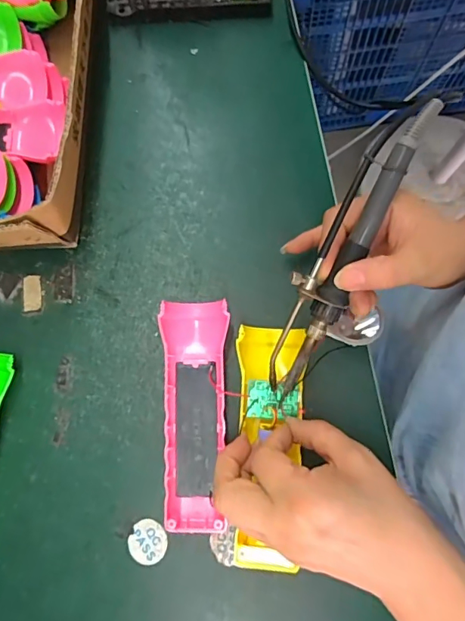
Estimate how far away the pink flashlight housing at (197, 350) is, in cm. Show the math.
Endpoints: (192, 303), (192, 533)
Actual size ~ 16.8 cm
Size in the image = 533 - 303 = 230 px
Focal length ~ 450 px
Depth = focal length * actual size / size in the image = 450 * 16.8 / 230 = 32.9 cm
